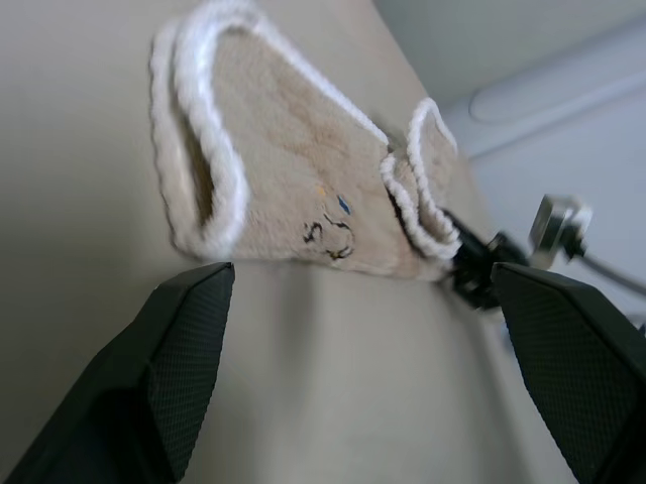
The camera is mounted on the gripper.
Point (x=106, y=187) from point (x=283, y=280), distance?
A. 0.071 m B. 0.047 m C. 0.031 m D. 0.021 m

A

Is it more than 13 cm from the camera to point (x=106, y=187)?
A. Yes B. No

B

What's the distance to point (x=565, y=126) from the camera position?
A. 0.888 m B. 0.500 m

A

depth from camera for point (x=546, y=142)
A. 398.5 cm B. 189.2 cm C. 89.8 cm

C

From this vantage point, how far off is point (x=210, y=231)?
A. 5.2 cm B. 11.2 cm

B

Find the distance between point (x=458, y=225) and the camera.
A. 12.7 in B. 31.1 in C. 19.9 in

A

